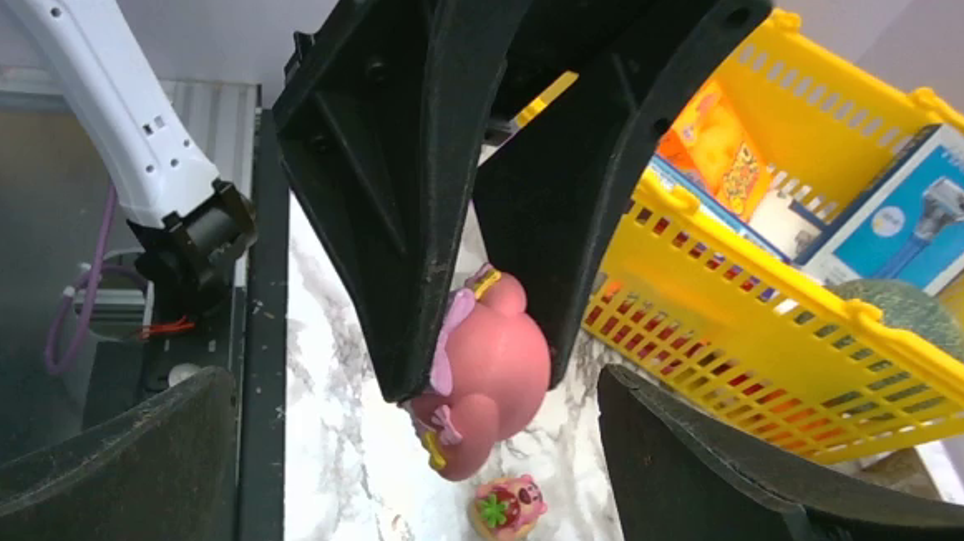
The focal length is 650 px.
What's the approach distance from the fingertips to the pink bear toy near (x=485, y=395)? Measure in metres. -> about 0.005 metres
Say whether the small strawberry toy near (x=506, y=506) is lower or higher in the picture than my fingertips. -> lower
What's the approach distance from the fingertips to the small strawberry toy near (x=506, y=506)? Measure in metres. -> about 0.127 metres
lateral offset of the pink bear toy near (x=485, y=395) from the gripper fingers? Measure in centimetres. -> right 1.8 centimetres
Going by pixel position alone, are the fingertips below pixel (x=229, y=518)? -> no
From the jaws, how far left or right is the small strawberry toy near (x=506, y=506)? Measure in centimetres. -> right 6.2 centimetres
